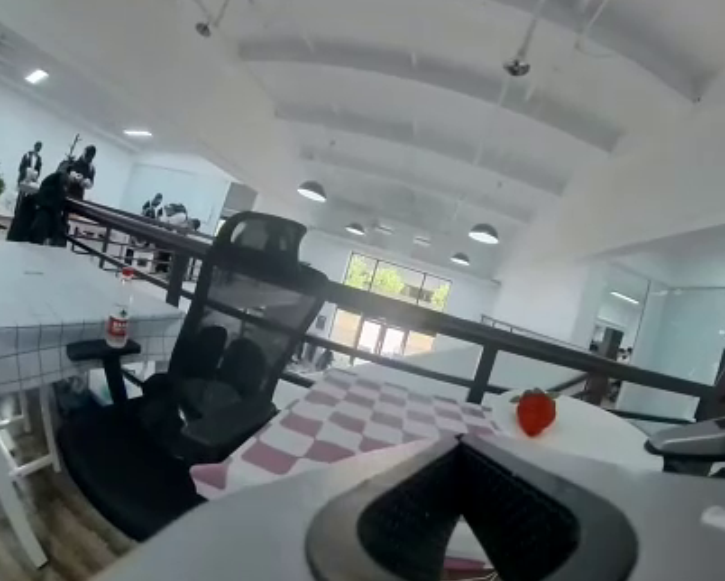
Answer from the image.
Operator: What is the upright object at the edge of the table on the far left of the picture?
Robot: It is a clear plastic bottle with a red cap and a red label.
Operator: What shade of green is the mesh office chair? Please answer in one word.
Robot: Black
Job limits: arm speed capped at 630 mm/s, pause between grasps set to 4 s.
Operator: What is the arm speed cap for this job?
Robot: The arm speed is capped at 630 mm/s.
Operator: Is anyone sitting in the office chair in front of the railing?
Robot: No, the office chair is empty.
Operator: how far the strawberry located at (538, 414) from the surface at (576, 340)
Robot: 4.30 m.
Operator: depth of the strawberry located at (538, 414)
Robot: 0.18 m.
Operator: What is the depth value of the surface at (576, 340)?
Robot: 3.21 m.
